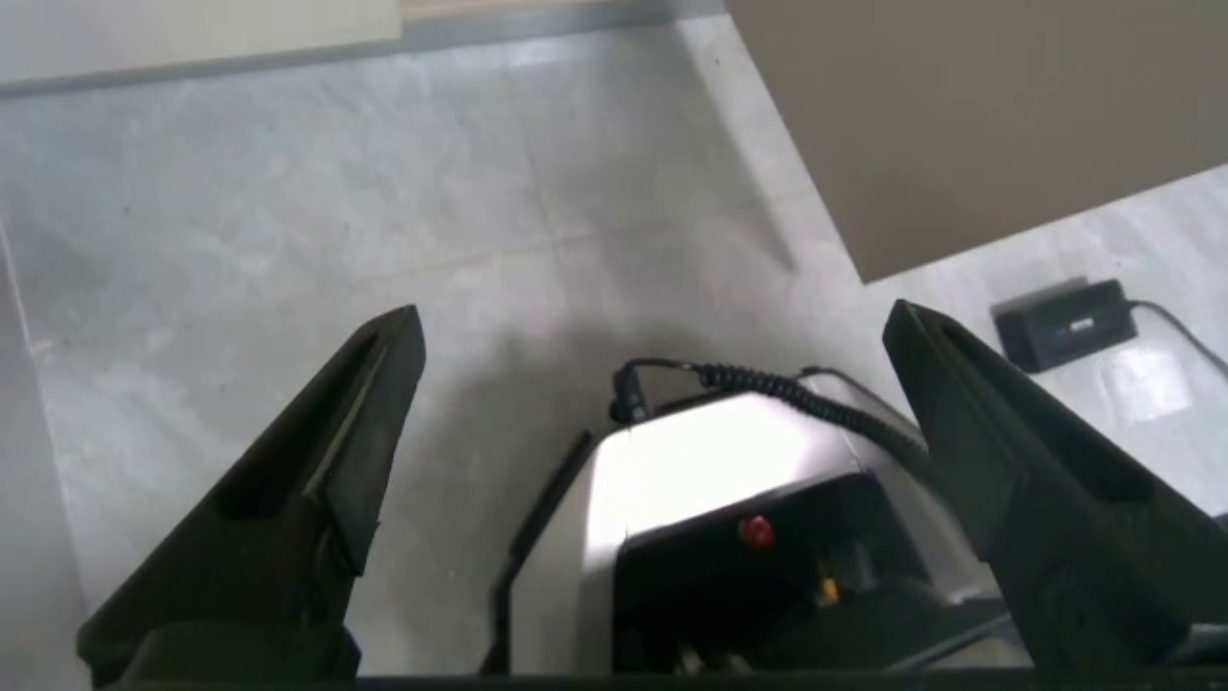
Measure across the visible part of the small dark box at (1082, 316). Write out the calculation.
Physical span ≈ 19.9 cm
Edges: (1002, 343), (1129, 301)
Span in pixels = √((1129 − 1002)² + (343 − 301)²) = 134 px
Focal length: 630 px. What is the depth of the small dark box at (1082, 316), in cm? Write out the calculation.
Distance from the camera = focal length × physical span / span in pixels = 630 × 19.9 / 134 = 93.6 cm
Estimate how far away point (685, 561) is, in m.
0.54
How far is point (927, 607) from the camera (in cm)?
44.8
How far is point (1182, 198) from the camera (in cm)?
105.2
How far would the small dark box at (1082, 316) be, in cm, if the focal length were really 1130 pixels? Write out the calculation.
Distance from the camera = focal length × physical span / span in pixels = 1130 × 19.9 / 134 = 167.8 cm
